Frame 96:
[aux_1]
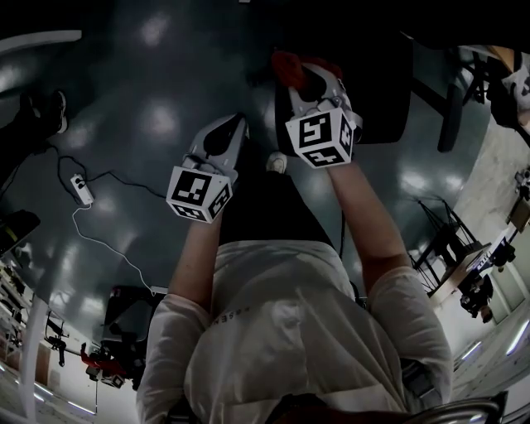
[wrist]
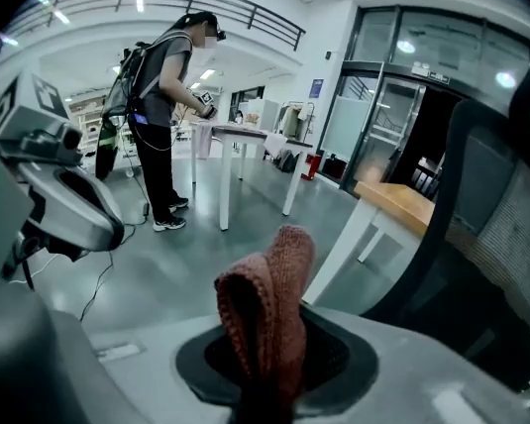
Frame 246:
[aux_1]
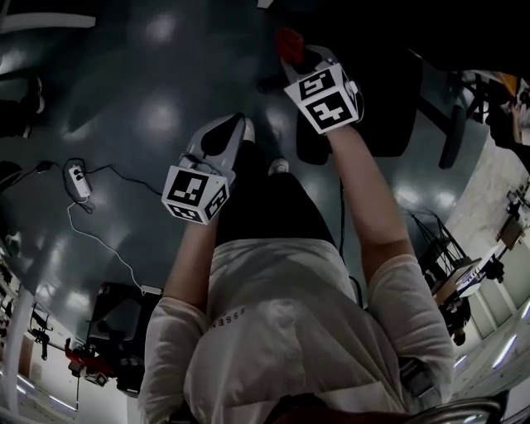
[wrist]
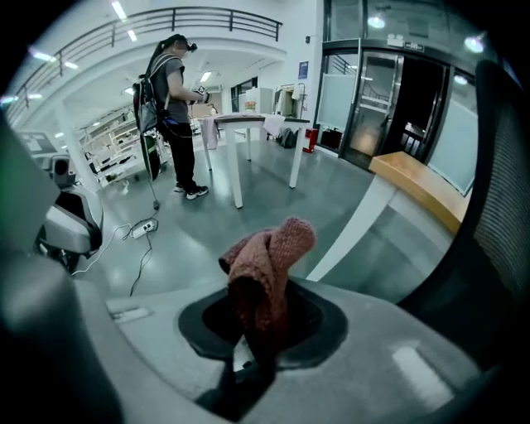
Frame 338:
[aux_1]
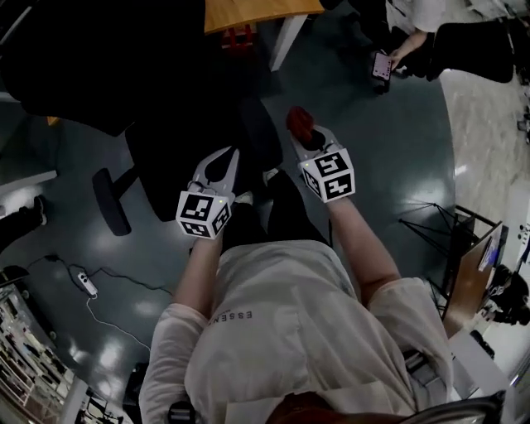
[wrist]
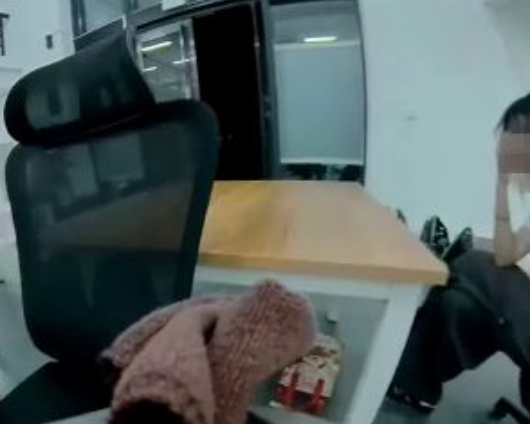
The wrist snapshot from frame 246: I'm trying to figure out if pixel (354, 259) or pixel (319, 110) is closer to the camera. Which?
pixel (354, 259)

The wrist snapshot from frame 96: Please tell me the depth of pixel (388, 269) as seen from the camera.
about 1.07 meters

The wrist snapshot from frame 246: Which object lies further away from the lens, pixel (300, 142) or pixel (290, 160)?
pixel (290, 160)

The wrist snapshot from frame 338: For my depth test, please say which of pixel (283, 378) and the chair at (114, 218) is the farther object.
pixel (283, 378)

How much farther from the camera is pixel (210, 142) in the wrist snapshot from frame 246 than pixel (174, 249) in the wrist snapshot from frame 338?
0.44 meters

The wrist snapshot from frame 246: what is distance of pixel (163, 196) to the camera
about 1.29 meters

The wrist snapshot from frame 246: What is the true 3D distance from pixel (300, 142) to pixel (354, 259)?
about 1.10 meters

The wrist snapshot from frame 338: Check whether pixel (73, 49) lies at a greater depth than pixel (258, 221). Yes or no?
yes

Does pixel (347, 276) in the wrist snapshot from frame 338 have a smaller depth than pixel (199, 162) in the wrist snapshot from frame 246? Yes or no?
yes

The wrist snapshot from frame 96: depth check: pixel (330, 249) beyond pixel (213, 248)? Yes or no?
yes

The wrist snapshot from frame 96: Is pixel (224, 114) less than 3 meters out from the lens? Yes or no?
no

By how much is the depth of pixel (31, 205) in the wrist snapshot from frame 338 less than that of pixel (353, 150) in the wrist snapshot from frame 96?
2.11 meters

